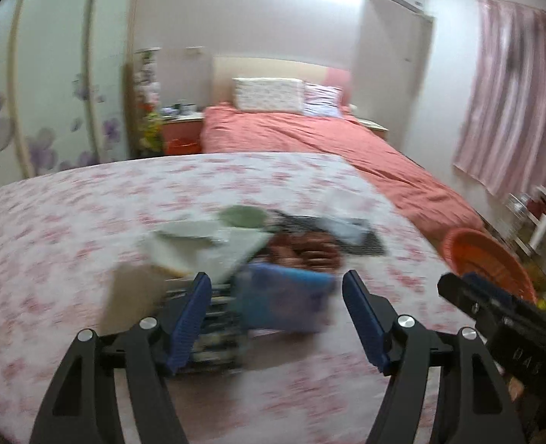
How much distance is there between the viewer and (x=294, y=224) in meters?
0.278

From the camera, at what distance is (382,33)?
187.3cm

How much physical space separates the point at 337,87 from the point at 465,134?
1546 mm

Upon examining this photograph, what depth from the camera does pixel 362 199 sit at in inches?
15.66

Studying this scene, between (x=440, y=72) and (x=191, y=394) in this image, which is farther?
(x=440, y=72)

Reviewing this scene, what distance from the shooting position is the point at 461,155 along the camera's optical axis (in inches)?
74.85

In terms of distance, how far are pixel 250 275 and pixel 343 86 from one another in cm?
262.8

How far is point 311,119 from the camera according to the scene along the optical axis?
77.29 inches

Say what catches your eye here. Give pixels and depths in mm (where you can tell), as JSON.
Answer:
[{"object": "trash", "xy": [285, 294], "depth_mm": 172}, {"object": "pink-flowered cloth", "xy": [69, 236]}, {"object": "pink curtain", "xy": [516, 95]}, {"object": "red-covered bed", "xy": [317, 137], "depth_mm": 1577}]

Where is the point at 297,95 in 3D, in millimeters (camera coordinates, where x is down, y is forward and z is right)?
(-1216, 2022, 234)

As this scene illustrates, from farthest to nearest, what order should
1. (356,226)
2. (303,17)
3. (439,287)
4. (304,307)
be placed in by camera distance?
(303,17) → (356,226) → (304,307) → (439,287)

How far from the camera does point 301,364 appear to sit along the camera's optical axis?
0.170m

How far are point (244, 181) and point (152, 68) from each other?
207.3cm

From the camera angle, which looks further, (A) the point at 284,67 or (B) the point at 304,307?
(A) the point at 284,67

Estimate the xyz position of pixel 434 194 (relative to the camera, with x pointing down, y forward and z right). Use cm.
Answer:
(-14.2, 102.0, 85.0)

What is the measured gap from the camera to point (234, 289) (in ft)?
0.564

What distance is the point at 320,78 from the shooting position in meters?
2.087

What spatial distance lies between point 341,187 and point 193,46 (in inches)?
87.81
